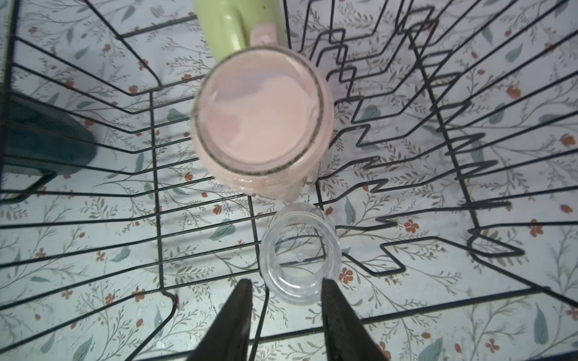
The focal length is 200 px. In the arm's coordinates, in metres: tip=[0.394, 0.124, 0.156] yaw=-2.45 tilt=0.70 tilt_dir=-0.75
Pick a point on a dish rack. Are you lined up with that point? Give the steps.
Dish rack: at (448, 33)
Spot straight below the gripper: (298, 251)
Gap right in the image ≈ 0.204 m
Gap up in the image ≈ 0.260 m
Image right, in the arm's axes = (cos(yaw), sin(yaw)) = (cos(-2.45), sin(-2.45)) = (-0.770, -0.638)
Image up, in the arm's axes = (-sin(yaw), cos(yaw)) = (0.638, -0.770)
Move = gap right × image right + gap up × image up = 0.204 × (-0.770, -0.638) + 0.260 × (0.638, -0.770) = (0.009, -0.330) m
Target = tip + move = (0.394, 0.124) + (0.009, -0.330) = (0.403, -0.206) m
Distance to move = √(0.009² + (-0.330)²) = 0.330 m
Lined up (within 0.02 m)? 0.330 ≥ 0.02, so no
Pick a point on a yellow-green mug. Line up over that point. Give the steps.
Yellow-green mug: at (229, 19)
Spot straight below the gripper: (298, 251)
Gap right in the image ≈ -0.044 m
Gap up in the image ≈ 0.171 m
Image right, in the arm's axes = (cos(yaw), sin(yaw)) = (cos(-2.45), sin(-2.45)) = (-0.770, -0.638)
Image up, in the arm's axes = (-sin(yaw), cos(yaw)) = (0.638, -0.770)
Move = gap right × image right + gap up × image up = -0.044 × (-0.770, -0.638) + 0.171 × (0.638, -0.770) = (0.143, -0.104) m
Target = tip + move = (0.394, 0.124) + (0.143, -0.104) = (0.537, 0.020) m
Distance to move = √(0.143² + (-0.104)²) = 0.177 m
Lined up already (within 0.02 m)? 0.177 ≥ 0.02, so no
